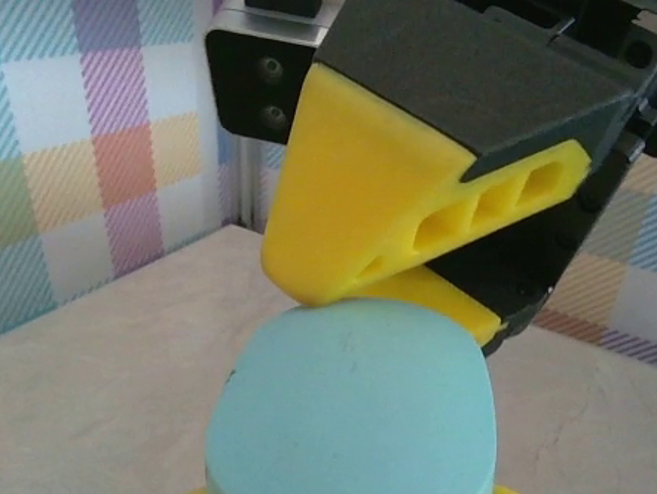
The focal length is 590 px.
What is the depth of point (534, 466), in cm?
50.0
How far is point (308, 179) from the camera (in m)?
0.102
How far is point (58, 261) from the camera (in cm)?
66.6
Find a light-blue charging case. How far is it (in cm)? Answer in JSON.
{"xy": [351, 433], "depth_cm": 7.7}
